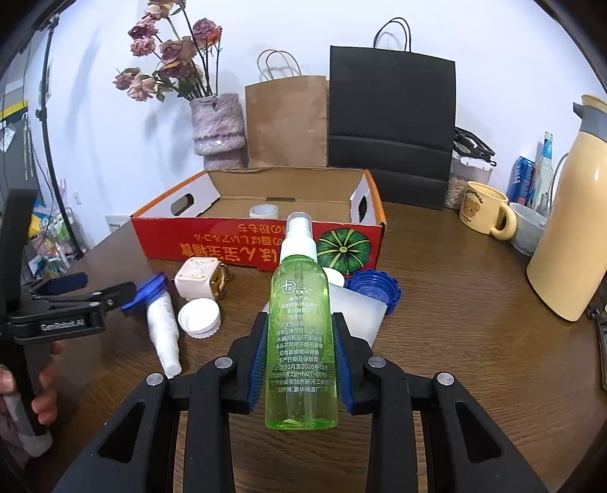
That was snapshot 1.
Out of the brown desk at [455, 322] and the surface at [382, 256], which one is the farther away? The surface at [382, 256]
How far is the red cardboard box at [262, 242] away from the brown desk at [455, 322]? ~0.22 m
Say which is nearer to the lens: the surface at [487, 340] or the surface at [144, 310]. The surface at [487, 340]
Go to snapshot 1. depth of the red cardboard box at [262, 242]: ~0.24 m
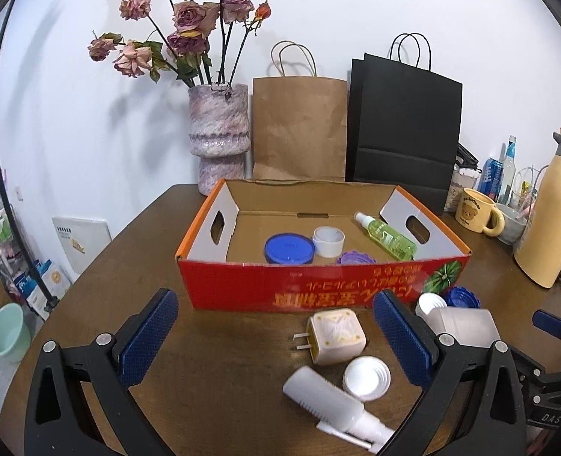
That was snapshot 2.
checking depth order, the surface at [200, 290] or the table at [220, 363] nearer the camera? The table at [220, 363]
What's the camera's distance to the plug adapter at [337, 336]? ~0.17 m
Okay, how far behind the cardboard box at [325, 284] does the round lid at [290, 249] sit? ~0.10 m
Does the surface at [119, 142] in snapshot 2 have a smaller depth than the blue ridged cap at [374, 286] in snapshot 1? No
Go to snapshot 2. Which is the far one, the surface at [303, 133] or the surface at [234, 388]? The surface at [303, 133]
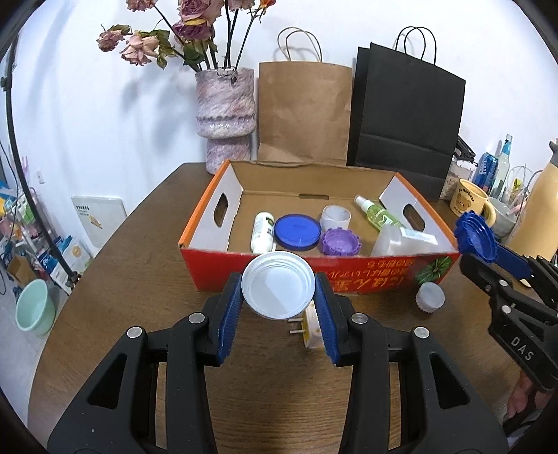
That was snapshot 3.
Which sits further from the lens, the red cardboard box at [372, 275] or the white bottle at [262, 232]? The white bottle
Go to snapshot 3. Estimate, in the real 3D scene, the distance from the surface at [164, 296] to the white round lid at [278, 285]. ~0.18 m
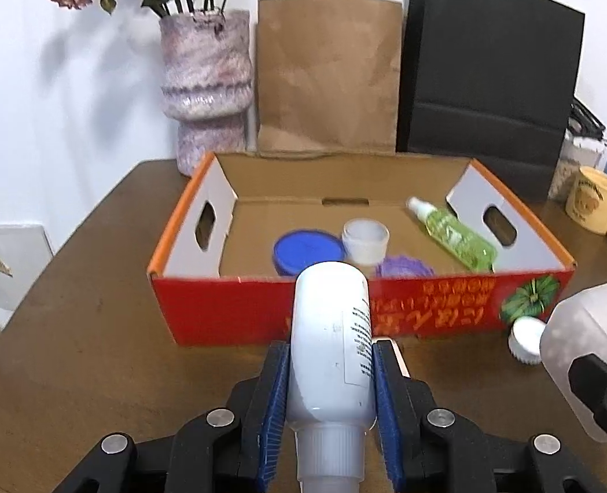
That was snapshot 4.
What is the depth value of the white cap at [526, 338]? ~0.24 m
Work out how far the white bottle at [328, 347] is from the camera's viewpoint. ~0.10 m
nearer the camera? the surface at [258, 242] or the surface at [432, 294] The surface at [432, 294]
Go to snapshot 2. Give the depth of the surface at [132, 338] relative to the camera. ~0.06 m
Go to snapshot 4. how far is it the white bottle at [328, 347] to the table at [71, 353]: ~0.25 m
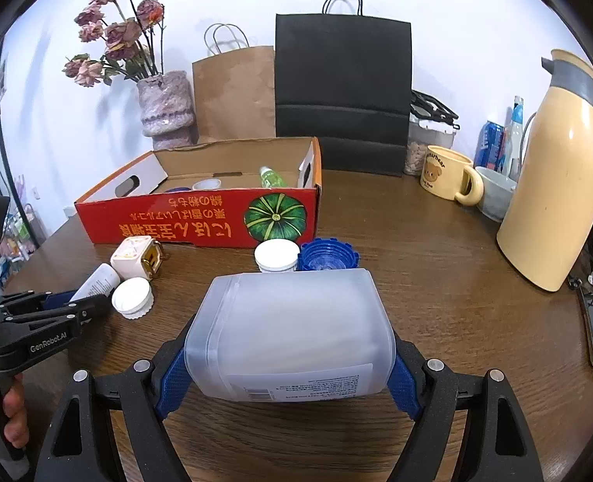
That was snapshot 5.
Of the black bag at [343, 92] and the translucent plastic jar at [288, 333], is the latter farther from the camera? No
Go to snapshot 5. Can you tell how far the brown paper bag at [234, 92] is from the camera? ~0.42 m
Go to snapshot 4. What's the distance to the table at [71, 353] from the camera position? ~0.24 m
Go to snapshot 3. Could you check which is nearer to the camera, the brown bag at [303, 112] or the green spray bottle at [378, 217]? The green spray bottle
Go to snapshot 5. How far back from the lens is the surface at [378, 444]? ~0.09 m
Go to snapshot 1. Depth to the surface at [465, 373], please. ~0.14 m
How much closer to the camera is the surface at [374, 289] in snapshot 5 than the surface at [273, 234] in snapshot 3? 0.18 m
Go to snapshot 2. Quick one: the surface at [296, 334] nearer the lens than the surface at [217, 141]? Yes
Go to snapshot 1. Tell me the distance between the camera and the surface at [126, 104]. ~0.54 m
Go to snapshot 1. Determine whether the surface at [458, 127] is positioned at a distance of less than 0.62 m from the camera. Yes
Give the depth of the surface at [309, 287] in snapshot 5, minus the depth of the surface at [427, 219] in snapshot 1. -0.28 m
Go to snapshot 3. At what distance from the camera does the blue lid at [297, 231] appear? ~0.29 m
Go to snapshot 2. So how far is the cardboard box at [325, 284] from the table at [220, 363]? ~0.12 m
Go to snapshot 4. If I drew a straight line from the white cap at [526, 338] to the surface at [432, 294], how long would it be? ~0.10 m
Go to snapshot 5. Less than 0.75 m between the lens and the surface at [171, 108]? Yes
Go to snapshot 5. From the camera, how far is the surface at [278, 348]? ~0.08 m
